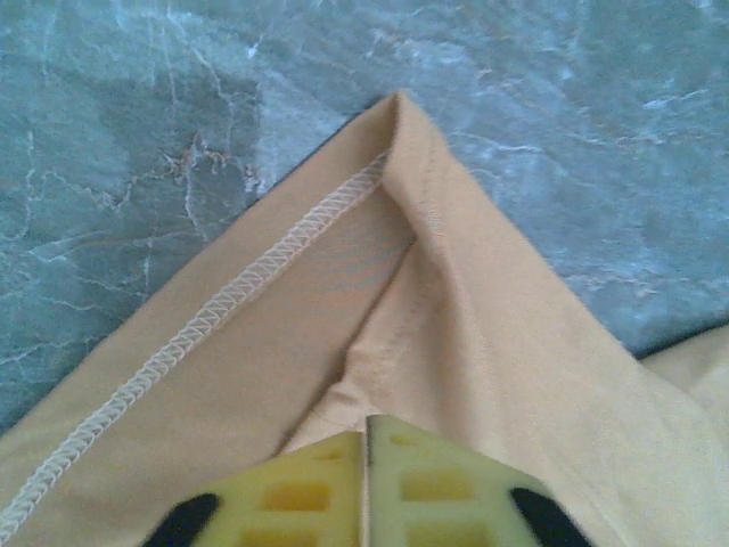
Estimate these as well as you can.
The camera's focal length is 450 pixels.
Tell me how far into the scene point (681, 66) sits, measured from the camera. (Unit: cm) Its depth is about 13.8 cm.
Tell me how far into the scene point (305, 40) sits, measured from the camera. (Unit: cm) Its depth is about 10.0 cm.
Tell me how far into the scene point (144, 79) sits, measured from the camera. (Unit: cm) Its depth is about 9.2 cm.
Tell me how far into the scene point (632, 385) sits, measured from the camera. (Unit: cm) Its depth is about 17.0 cm.
